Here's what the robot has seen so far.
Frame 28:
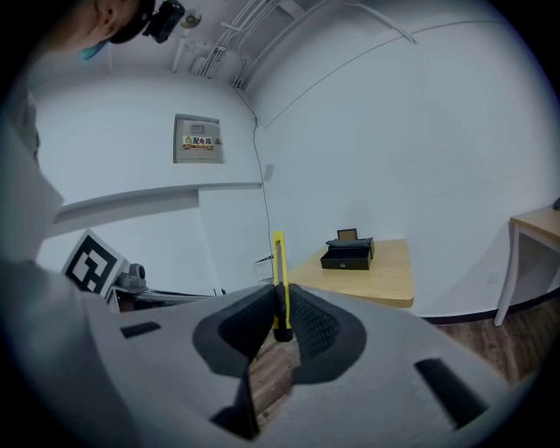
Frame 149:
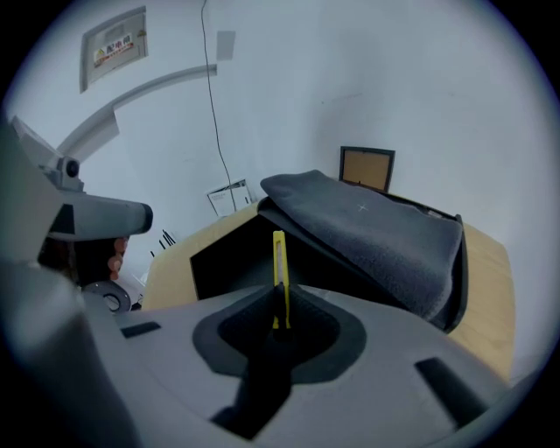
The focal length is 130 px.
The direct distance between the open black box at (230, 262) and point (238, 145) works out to 0.84 meters.
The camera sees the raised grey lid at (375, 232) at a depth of 0.09 meters.
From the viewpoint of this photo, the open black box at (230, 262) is 0.19 meters away.
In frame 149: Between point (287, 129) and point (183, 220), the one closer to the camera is point (287, 129).
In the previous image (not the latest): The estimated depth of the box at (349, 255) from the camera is 0.67 meters.
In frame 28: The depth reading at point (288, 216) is 1.33 meters.
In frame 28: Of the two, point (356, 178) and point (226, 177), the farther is point (226, 177).
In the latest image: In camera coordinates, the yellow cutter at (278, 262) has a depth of 0.12 meters.
